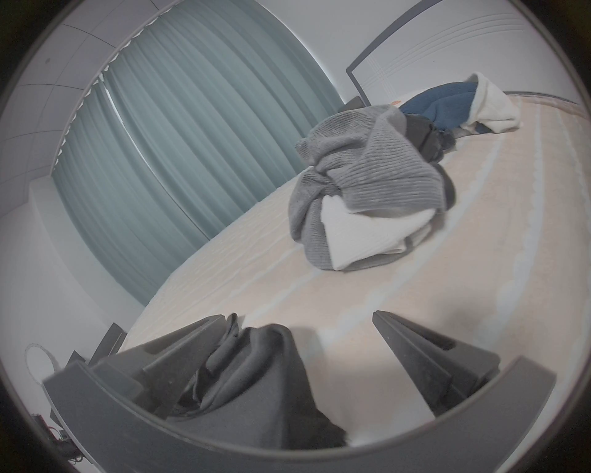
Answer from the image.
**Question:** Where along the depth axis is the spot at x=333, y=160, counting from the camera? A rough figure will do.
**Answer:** approx. 16 centimeters

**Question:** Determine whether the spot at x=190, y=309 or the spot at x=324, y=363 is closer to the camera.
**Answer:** the spot at x=324, y=363

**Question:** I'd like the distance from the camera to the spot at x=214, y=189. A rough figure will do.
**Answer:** approx. 125 centimeters

